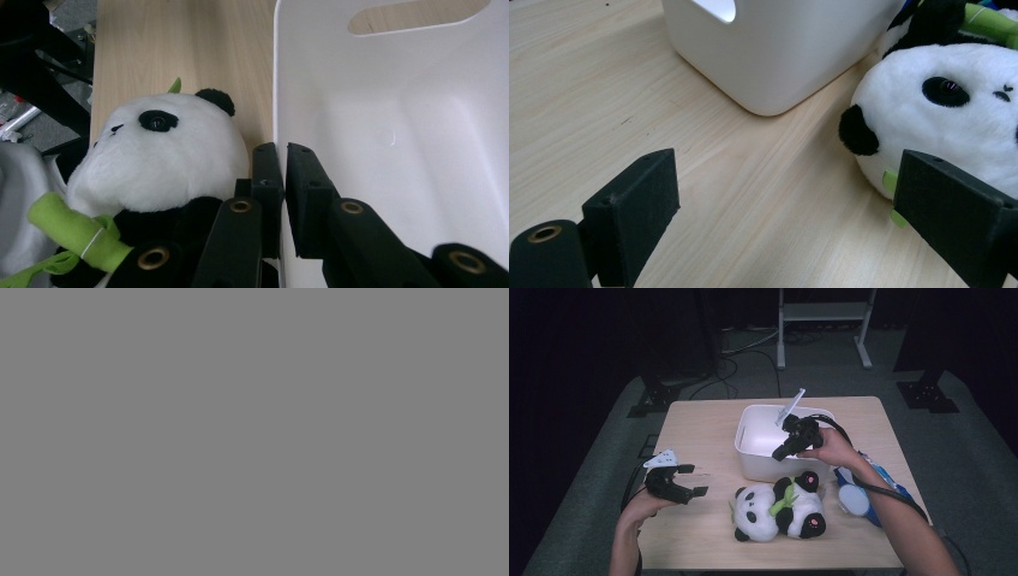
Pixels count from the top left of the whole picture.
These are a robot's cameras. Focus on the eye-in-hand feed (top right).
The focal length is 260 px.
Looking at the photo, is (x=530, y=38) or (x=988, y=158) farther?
(x=530, y=38)

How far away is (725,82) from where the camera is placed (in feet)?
0.813

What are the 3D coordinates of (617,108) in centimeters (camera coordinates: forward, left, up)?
(24.4, 13.7, 3.4)

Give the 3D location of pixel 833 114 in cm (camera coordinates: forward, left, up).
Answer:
(27.5, -7.4, 3.1)

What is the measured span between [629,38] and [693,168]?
19.9 cm

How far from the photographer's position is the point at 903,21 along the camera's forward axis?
0.240 meters

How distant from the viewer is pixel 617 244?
0.063 meters

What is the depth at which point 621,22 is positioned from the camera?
1.065 feet

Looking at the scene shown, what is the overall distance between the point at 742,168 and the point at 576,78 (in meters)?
0.194

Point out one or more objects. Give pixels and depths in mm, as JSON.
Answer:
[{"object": "panda", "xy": [941, 113], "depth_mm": 156}, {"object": "bin", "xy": [779, 54], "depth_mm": 198}]

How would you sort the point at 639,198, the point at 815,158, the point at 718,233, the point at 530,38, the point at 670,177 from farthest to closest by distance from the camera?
the point at 530,38, the point at 815,158, the point at 718,233, the point at 670,177, the point at 639,198

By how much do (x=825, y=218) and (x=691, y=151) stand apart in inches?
4.91

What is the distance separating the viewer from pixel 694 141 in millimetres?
233

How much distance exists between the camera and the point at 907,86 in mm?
171

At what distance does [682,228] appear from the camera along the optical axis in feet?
0.614

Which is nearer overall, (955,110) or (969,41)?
(955,110)

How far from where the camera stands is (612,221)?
0.061 m
